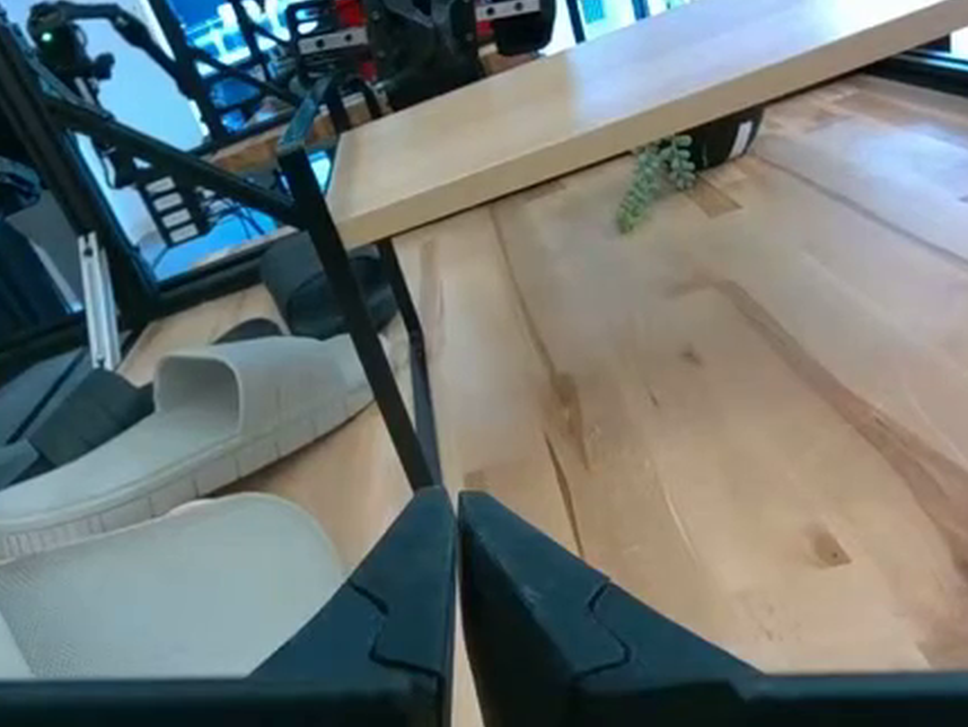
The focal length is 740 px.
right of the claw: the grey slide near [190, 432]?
No.

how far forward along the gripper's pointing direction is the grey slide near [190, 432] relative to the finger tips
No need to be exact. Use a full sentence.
Along the gripper's pointing direction, the grey slide near [190, 432] lies ahead of the fingertips by 28 centimetres.

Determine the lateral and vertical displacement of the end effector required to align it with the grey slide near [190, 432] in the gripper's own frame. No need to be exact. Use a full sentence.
In the tool frame, pointing the fingers straight at the grey slide near [190, 432] calls for a shift of 13 centimetres to the left and 11 centimetres down.

